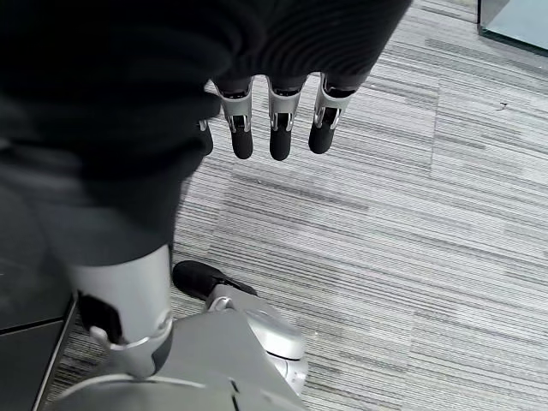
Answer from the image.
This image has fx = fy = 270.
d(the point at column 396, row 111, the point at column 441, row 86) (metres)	0.147
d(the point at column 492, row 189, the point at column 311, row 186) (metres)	0.428
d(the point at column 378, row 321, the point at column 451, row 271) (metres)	0.200
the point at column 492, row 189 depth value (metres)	0.634
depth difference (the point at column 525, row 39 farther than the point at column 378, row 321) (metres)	0.122
